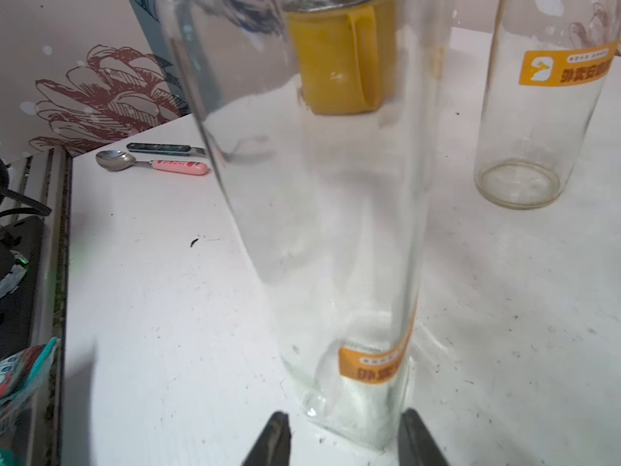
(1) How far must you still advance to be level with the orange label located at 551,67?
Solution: 16 centimeters
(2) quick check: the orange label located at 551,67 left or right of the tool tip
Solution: right
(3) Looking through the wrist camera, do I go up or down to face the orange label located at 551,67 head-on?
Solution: up
